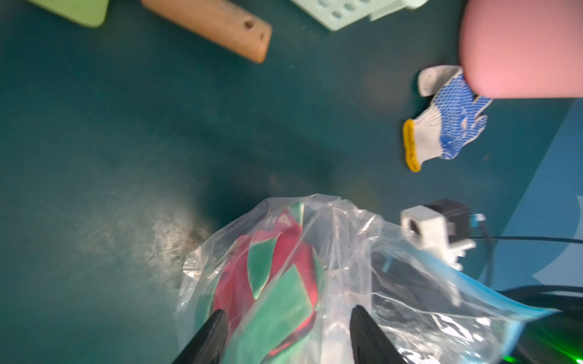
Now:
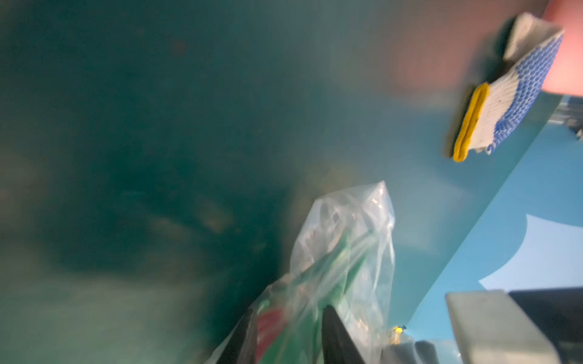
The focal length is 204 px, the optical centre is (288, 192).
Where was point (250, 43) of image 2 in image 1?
[232, 164]
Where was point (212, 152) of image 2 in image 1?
[225, 206]
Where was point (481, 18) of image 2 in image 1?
[378, 91]
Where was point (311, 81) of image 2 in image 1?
[264, 166]
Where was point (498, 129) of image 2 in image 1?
[445, 142]
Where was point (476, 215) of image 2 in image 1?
[508, 208]
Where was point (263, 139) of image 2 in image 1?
[246, 196]
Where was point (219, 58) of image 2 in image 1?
[221, 173]
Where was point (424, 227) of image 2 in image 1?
hidden
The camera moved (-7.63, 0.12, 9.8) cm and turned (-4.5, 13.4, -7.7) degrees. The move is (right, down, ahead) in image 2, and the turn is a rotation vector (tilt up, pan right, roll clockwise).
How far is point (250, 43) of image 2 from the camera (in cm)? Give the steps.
Match in image 1: (232, 164)
Lens distortion: small, but non-square pixels can throw off triangulation
Depth by eye ≈ 7.3 cm
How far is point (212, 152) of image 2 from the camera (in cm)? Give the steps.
Match in image 1: (225, 206)
Lens distortion: small
With the camera's turn undone = (225, 206) rotated by (4.5, -13.4, 7.7) degrees = (167, 178)
Parallax in x = 167 − 212 = -45 px
Pixels from centre = 167 − 288 = -121 px
Depth = (focal length × move right − pixels from centre × move ahead) / parallax = (204 × (-7.63) − (-121) × 9.8) / (-45) = (-1556.52 − (-1185.8)) / (-45) = -370.72 / (-45) = 8.2 cm
